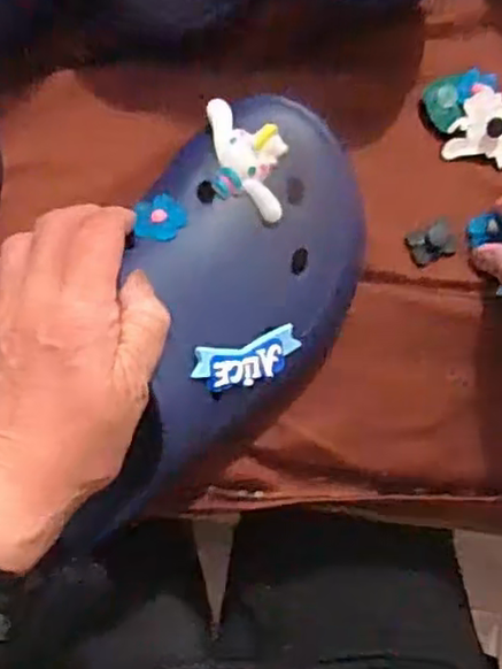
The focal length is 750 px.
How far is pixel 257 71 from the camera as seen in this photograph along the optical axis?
42.9 cm

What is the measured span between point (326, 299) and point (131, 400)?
13.3 cm

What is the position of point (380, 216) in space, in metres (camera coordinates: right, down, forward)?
(0.073, -0.065, 0.454)

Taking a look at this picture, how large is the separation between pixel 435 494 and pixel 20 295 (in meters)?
0.251

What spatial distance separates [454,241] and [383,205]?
46 mm

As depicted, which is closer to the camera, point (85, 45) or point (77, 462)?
point (77, 462)

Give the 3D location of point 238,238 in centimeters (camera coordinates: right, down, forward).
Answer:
(-0.7, -4.5, 37.7)

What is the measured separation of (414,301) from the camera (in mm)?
444

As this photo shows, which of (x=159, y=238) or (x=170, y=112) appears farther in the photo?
(x=170, y=112)

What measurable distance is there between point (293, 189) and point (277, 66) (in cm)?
8.4

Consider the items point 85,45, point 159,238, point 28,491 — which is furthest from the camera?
point 85,45

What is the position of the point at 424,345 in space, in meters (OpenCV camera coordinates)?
(0.098, 0.008, 0.440)

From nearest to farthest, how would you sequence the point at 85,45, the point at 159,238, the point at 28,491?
the point at 28,491, the point at 159,238, the point at 85,45

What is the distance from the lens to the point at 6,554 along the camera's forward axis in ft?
0.925

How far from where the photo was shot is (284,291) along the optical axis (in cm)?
37.9

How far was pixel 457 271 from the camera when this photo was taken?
44.4 cm

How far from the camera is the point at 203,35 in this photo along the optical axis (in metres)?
0.425

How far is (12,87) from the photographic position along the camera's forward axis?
41.8cm

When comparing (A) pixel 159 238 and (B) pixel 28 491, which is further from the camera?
(A) pixel 159 238

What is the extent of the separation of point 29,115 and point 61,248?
140mm

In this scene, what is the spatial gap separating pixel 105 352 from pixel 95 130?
181mm

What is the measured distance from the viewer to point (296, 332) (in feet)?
1.252

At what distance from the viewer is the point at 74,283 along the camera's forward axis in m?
0.308
